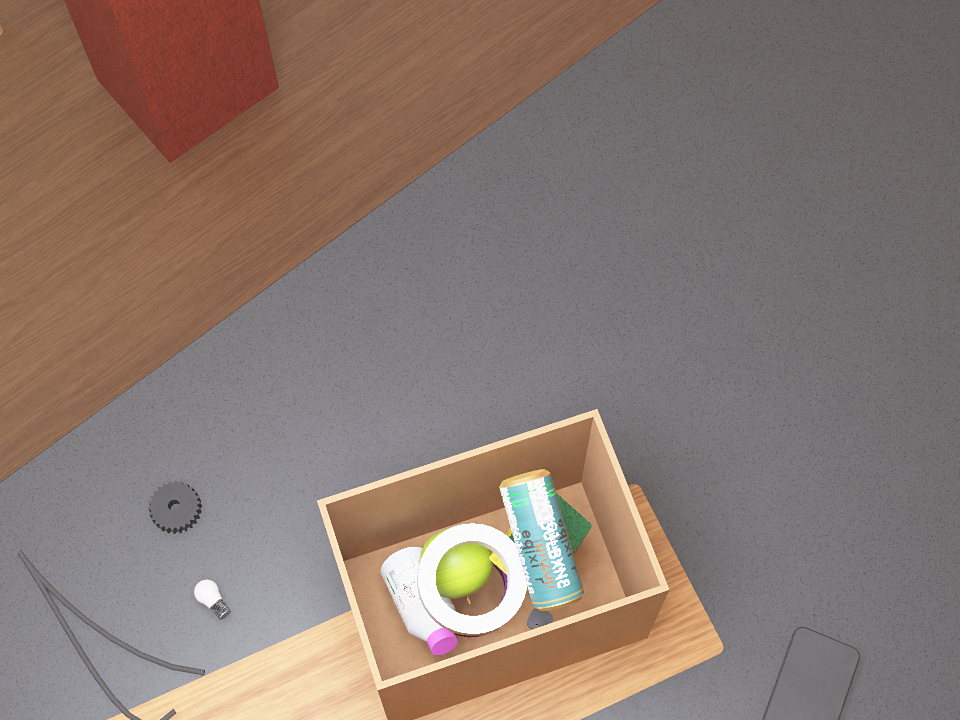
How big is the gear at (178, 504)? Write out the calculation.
Physical span: about 5.7 cm
Endpoints: (154, 521), (196, 493)
Apparent span = sqrt((196 - 154)^2 + (521 - 493)^2) = 50 px
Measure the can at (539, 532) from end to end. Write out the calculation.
Physical span: about 13.6 cm
Endpoints: (523, 474), (561, 607)
Apparent span = sqrt((561 - 523)^2 + (607 - 474)^2) = 138 px
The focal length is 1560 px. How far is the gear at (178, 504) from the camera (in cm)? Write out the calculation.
Depth = focal length * physical span / apparent span = 1560 * 5.7 / 50 = 177.8 cm
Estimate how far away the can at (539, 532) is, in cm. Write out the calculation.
Depth = focal length * physical span / apparent span = 1560 * 13.6 / 138 = 153.7 cm
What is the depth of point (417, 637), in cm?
166.0
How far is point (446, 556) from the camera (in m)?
1.61
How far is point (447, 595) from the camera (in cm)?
162.9
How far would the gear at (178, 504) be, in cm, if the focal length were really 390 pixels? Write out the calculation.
Depth = focal length * physical span / apparent span = 390 * 5.7 / 50 = 44.5 cm
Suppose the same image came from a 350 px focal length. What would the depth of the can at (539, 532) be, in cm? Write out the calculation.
Depth = focal length * physical span / apparent span = 350 * 13.6 / 138 = 34.5 cm
